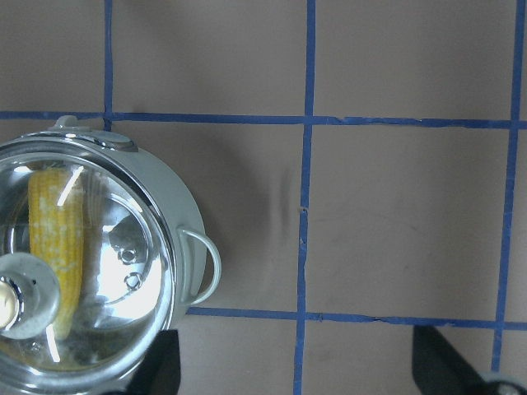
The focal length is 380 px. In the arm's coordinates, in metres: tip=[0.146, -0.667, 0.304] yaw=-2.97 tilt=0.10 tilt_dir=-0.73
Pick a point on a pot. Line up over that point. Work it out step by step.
Pot: pixel (104, 244)
Where the gripper would land: (292, 241)
Offset right in the image: about -0.208 m
Offset up in the image: about 0.006 m
Image right, in the arm's axes = (cos(yaw), sin(yaw)) = (cos(-2.97), sin(-2.97)) = (-0.985, -0.171)
Image up, in the arm's axes = (-sin(yaw), cos(yaw)) = (0.171, -0.985)
Move = offset right * image right + offset up * image up = -0.208 * (-0.985, -0.171) + 0.006 * (0.171, -0.985) = (0.206, 0.030) m
New position = tip + move = (0.146, -0.667) + (0.206, 0.030) = (0.352, -0.637) m
Length of the move = sqrt(0.206^2 + 0.030^2) = 0.208 m
Lined up before the move (within 0.02 m)? 0.208 >= 0.02, so no
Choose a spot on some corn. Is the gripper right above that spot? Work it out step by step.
Corn: pixel (55, 192)
Where the gripper would land: (292, 241)
Offset right in the image: about -0.234 m
Offset up in the image: about 0.064 m
Image right, in the arm's axes = (cos(yaw), sin(yaw)) = (cos(-2.97), sin(-2.97)) = (-0.985, -0.171)
Image up, in the arm's axes = (-sin(yaw), cos(yaw)) = (0.171, -0.985)
Move = offset right * image right + offset up * image up = -0.234 * (-0.985, -0.171) + 0.064 * (0.171, -0.985) = (0.241, -0.023) m
New position = tip + move = (0.146, -0.667) + (0.241, -0.023) = (0.387, -0.690) m
Length of the move = sqrt(0.241^2 + (-0.023)^2) = 0.242 m
Lined up (within 0.02 m)? 0.242 >= 0.02, so no
